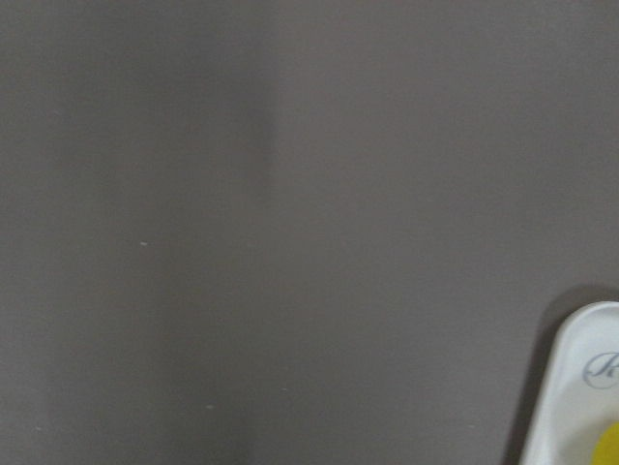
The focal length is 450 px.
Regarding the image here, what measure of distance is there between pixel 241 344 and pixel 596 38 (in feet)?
0.967

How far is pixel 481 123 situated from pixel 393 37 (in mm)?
76

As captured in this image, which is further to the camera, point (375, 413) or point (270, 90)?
point (375, 413)

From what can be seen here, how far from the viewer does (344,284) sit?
11.64 inches

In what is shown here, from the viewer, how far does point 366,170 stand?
285 millimetres

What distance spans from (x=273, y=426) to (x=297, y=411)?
0.067ft

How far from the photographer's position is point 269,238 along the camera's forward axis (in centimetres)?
29.2

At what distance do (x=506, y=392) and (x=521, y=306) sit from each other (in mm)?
61

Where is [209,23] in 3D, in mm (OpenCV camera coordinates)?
(-61, -129, 275)

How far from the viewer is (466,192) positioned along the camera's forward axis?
0.939 feet

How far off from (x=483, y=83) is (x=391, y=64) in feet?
0.190

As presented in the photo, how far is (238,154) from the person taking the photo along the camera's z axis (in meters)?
0.285

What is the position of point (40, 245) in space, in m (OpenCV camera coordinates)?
(-0.178, 0.007, 0.296)

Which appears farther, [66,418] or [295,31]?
[66,418]

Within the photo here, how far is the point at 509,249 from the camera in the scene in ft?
0.955

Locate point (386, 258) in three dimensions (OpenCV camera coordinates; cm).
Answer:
(5.0, 1.5, 29.3)

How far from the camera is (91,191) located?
0.290 meters

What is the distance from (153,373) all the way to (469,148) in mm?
256

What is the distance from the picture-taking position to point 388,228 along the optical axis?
0.290 metres

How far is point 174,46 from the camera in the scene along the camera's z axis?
0.908ft

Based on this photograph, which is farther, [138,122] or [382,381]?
[382,381]
